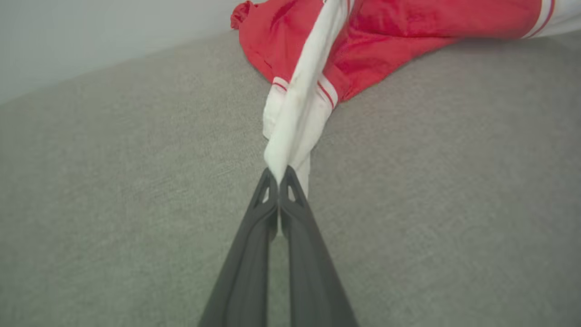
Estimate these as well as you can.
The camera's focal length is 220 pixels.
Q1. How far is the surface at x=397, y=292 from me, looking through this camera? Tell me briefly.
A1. About 0.122 m.

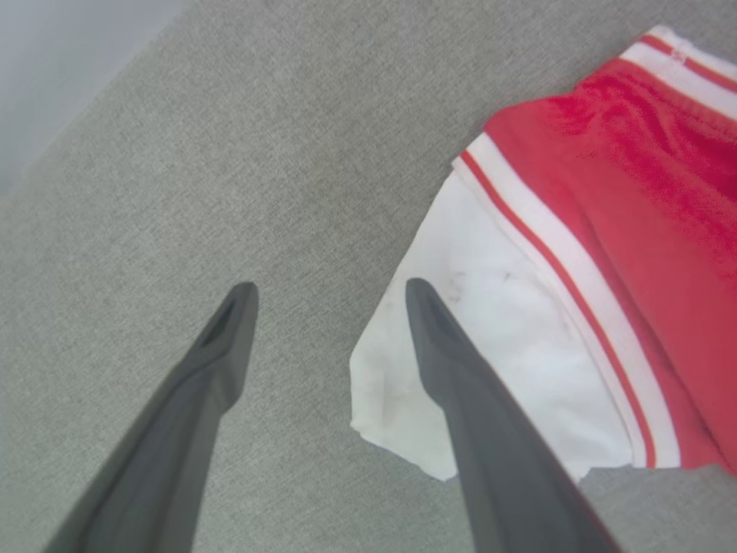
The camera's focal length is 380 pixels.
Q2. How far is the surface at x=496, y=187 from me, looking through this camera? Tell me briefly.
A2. About 0.166 m.

